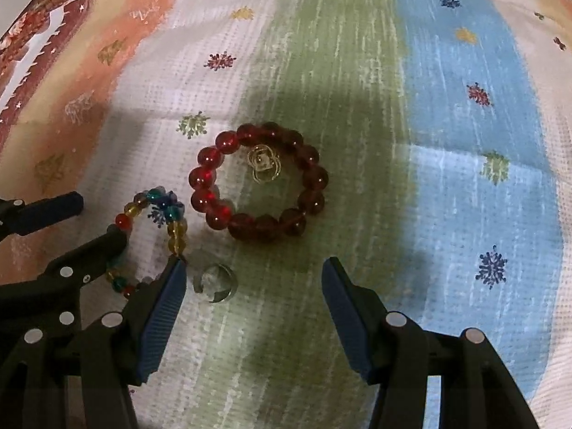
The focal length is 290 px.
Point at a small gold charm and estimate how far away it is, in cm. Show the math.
Position in the image: (264, 161)
Edges: (251, 167), (279, 158)
Apparent size = √((279 − 251)² + (167 − 158)²) = 29 px
Real size ≈ 1.6 cm
Distance = focal length × real size / apparent size = 290 × 1.6 / 29 = 16.0 cm
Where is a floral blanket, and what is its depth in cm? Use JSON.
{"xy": [440, 43], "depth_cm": 16.1}
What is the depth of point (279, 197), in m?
0.15
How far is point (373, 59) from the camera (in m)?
0.17
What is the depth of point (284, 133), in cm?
15.5
